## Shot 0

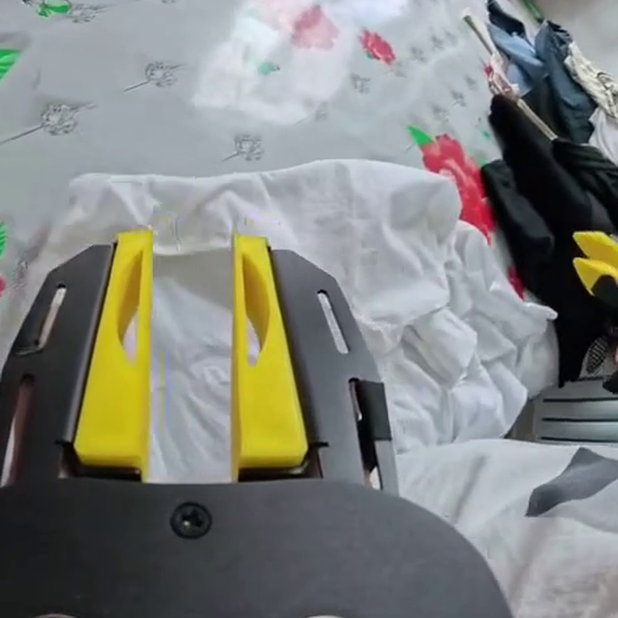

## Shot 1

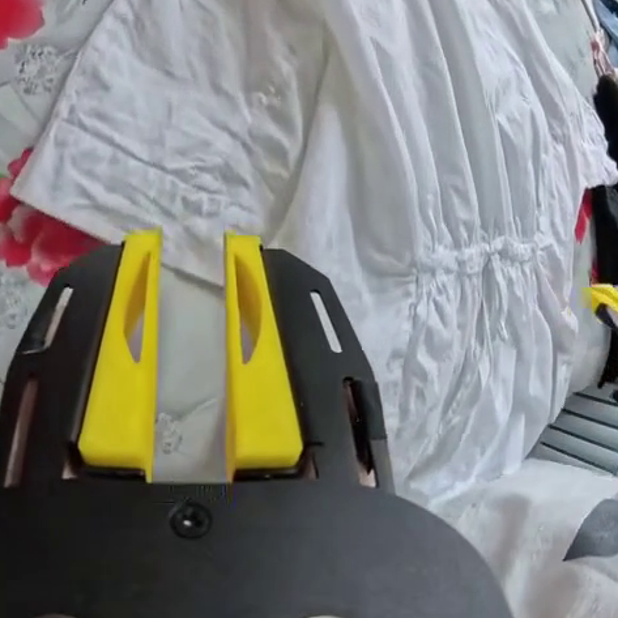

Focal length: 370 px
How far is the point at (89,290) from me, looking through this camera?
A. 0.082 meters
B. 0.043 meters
A.
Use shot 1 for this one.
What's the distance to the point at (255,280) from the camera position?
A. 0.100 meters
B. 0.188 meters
A.
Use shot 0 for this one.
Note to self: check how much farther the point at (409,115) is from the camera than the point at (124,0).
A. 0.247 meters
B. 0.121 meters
A.
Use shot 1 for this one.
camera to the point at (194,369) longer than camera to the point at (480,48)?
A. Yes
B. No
B.
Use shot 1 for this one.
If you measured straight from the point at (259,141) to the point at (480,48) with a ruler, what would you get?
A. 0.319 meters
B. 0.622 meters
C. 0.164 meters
A.
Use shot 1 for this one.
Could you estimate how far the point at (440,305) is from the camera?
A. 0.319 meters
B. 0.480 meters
A.
